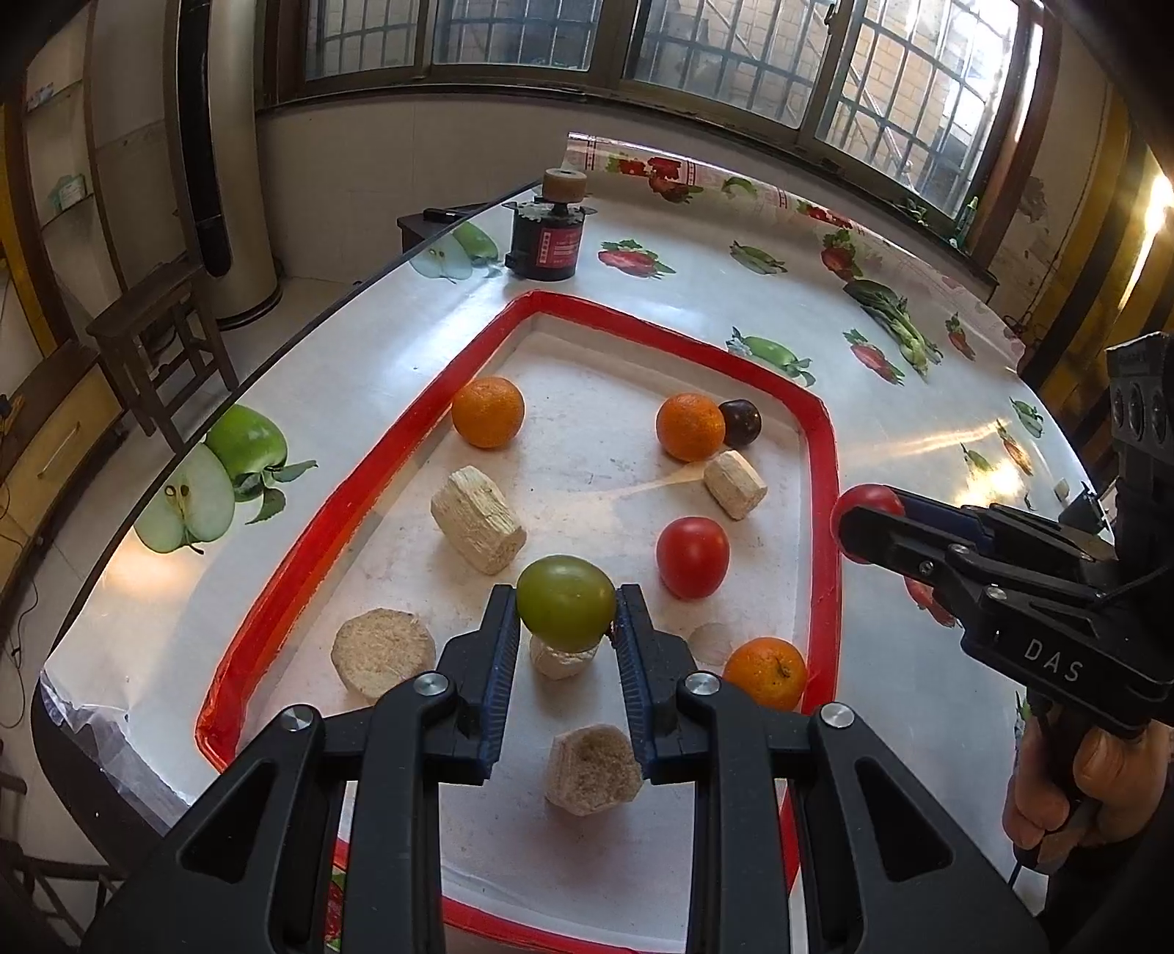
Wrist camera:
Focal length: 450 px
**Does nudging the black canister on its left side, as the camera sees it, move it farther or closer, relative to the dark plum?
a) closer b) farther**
a)

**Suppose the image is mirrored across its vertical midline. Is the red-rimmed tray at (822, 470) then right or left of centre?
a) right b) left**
b)

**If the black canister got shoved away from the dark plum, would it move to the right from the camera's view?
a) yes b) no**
b)

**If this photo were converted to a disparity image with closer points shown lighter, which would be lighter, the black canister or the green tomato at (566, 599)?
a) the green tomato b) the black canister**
a)

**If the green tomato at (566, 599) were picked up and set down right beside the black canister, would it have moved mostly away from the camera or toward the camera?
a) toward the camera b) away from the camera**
b)

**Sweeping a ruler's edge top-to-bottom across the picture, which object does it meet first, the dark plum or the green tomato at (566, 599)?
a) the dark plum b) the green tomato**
a)

